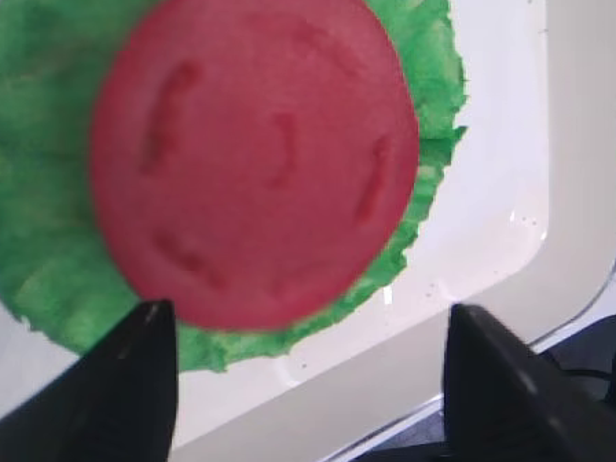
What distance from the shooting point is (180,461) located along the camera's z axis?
206 millimetres

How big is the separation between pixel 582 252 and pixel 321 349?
0.100 metres

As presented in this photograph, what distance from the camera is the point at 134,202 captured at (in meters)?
0.133

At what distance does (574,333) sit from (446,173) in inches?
4.35

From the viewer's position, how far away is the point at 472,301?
0.242 metres

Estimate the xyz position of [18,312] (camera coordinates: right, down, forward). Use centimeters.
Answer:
(-6.1, 1.7, 14.5)

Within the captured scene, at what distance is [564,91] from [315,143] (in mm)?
116

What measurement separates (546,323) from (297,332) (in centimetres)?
10.1

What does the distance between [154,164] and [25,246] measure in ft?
0.112

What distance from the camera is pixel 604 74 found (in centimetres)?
20.7

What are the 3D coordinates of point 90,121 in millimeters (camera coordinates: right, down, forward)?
(-44, -22, 135)

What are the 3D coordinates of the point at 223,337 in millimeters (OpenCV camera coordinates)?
(-22, 27, 176)

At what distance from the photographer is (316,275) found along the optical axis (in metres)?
0.152

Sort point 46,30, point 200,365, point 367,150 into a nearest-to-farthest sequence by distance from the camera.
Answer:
point 46,30 < point 367,150 < point 200,365

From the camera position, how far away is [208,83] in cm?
12.7

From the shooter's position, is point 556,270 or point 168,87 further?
point 556,270

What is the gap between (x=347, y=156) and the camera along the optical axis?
14.5 cm

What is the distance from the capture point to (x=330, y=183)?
145mm

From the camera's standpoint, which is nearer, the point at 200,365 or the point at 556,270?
the point at 200,365

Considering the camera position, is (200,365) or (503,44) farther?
(503,44)

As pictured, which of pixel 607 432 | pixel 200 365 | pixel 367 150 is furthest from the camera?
pixel 200 365

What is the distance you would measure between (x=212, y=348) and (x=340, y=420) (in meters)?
0.060

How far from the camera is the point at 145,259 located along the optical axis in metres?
0.139
